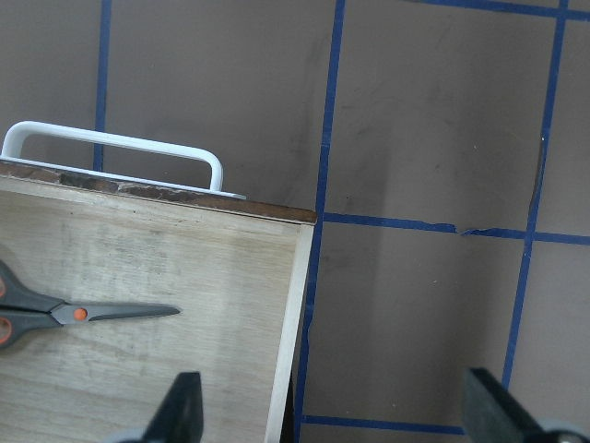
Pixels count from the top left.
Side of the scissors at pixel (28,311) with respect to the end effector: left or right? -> left
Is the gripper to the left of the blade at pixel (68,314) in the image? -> No.
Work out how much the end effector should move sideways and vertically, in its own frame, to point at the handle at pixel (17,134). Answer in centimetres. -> left 22.7, up 11.0
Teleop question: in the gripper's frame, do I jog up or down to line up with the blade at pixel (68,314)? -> down
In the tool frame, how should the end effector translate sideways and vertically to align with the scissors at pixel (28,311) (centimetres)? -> left 22.5, down 2.8
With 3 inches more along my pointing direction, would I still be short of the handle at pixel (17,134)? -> Yes.
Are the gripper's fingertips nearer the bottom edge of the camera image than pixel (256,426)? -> No.
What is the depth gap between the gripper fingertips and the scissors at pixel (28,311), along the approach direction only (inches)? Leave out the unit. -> 6.9
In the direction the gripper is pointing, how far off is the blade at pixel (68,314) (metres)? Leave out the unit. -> 0.175
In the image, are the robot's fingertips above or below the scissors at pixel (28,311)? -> Below.
